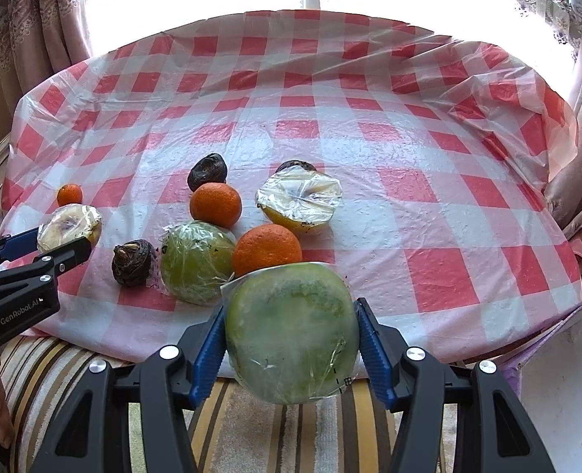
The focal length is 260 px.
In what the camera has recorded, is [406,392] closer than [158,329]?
Yes

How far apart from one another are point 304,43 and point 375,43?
0.16 metres

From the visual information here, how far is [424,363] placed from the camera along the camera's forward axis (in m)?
0.07

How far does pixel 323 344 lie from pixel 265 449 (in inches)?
2.80

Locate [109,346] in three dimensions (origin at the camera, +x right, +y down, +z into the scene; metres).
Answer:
(-0.131, 0.079, 0.137)

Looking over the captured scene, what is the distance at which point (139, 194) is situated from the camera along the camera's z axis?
242 mm

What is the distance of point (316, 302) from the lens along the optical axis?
0.327 feet

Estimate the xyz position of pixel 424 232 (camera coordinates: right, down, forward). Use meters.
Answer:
(0.113, -0.004, 0.197)

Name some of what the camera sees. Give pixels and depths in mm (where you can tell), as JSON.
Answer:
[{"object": "white board", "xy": [568, 380]}, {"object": "striped cushion", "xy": [270, 442], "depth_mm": 100}]

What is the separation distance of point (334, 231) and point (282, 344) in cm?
12.3

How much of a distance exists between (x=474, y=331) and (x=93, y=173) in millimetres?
478

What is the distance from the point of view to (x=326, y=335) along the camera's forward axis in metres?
0.10

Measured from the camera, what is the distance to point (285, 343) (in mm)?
93

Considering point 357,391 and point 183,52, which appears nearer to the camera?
point 357,391

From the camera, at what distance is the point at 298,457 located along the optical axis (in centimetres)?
9.5

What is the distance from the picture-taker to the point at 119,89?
399 mm

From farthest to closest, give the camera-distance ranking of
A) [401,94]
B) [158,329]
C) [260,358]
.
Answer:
[401,94] > [158,329] > [260,358]

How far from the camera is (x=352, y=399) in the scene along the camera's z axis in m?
0.12
